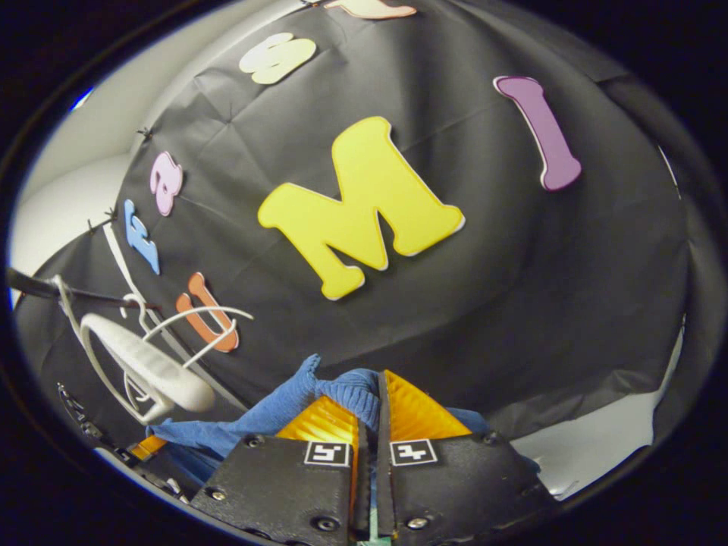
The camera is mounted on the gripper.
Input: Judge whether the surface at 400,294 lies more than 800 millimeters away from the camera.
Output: No
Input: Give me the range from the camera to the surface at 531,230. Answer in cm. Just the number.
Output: 39.1
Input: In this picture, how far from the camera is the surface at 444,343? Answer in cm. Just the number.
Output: 52.2
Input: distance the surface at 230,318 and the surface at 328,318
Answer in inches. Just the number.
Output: 13.6
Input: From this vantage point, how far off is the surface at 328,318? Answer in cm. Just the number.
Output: 55.7
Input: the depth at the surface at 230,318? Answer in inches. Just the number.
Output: 25.8
